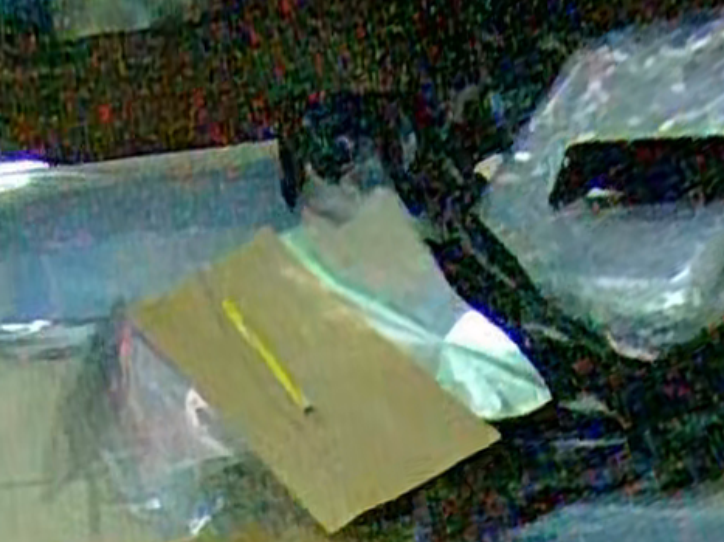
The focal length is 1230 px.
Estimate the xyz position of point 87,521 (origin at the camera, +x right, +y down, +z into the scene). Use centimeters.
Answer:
(-17.7, 16.1, 77.7)

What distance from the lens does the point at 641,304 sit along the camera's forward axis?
2.517 ft

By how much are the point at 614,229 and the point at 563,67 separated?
151 mm

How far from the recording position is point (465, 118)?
2.970ft

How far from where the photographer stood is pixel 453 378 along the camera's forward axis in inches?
31.46

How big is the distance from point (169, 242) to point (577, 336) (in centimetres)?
44.8

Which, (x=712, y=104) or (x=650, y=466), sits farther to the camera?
(x=712, y=104)

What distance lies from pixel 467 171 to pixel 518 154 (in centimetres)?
4.9

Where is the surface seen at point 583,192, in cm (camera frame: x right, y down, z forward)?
(14.6, -5.1, 82.2)

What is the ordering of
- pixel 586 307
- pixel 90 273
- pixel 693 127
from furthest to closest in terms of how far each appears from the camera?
pixel 90 273, pixel 693 127, pixel 586 307

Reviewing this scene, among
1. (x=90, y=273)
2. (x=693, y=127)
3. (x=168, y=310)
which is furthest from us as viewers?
(x=90, y=273)

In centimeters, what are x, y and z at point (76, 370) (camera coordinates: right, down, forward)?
(-22.7, 7.9, 96.3)

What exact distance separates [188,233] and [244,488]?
1.189 ft

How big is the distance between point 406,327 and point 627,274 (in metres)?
0.14

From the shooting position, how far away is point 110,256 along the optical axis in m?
1.06

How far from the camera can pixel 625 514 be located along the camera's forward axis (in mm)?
779

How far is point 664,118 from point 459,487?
31.7cm

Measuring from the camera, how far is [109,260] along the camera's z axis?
105.9 centimetres

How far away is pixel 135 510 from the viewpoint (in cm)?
77.9

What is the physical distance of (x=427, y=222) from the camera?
2.988 feet

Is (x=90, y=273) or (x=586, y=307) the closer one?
(x=586, y=307)

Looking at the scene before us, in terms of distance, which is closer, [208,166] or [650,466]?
[650,466]

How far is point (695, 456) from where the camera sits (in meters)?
0.79
